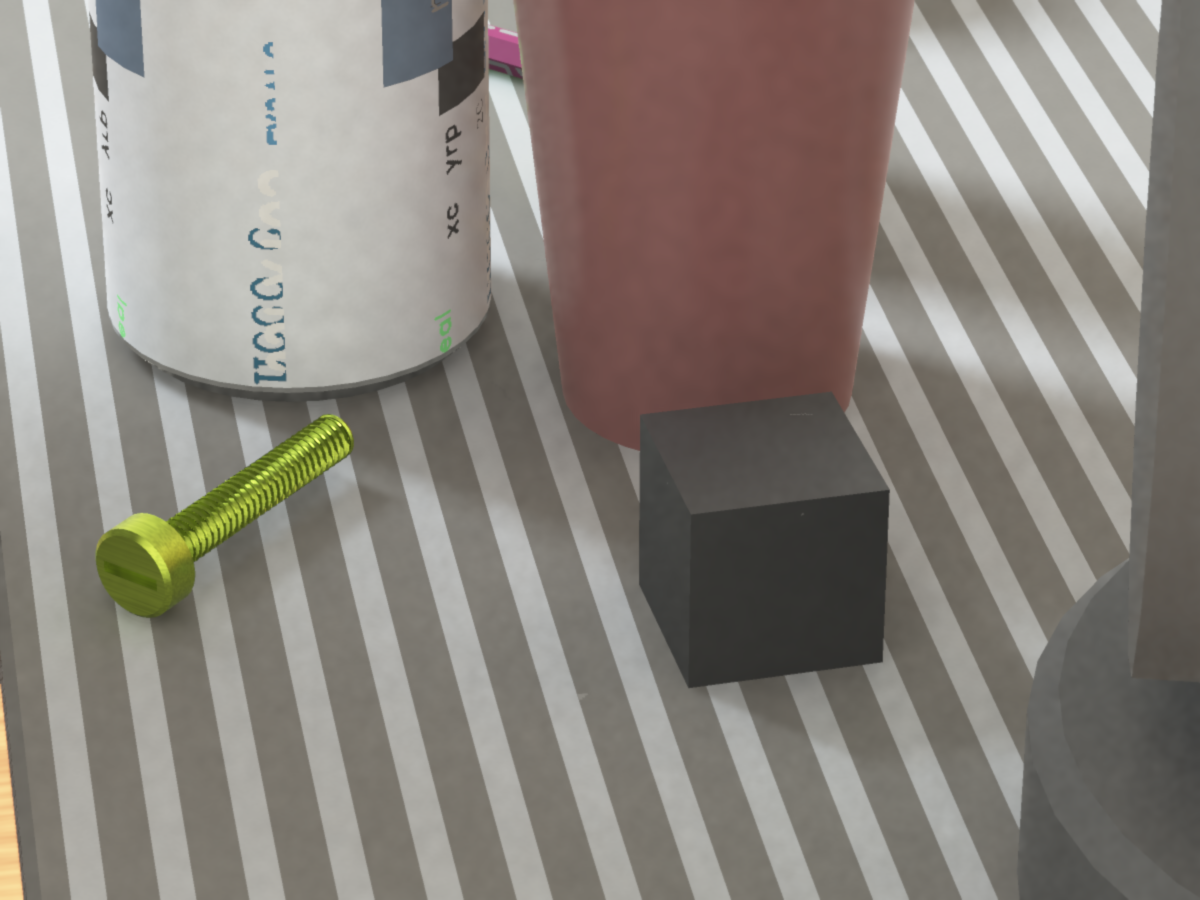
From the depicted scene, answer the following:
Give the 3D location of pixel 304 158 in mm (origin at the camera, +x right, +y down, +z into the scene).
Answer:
(-48, -47, 693)

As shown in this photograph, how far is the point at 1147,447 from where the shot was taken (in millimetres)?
530

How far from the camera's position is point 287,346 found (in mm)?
710

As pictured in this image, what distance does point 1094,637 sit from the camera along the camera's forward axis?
0.593m

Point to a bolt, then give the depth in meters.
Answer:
[170,549], 0.655 meters

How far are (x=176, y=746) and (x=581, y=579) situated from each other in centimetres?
7.5

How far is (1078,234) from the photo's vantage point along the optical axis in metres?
0.774

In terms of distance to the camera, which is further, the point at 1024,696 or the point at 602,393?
the point at 602,393

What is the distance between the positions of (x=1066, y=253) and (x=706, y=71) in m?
0.129

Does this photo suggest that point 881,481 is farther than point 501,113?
No

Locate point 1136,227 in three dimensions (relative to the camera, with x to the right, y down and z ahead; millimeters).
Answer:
(97, -40, 776)

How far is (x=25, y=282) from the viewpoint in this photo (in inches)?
29.80

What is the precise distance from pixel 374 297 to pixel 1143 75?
7.62 inches

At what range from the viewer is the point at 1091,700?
0.579m

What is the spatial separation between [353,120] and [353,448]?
55 mm

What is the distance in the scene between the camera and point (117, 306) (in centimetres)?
72.8

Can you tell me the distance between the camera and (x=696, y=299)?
0.685m

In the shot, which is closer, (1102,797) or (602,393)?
(1102,797)
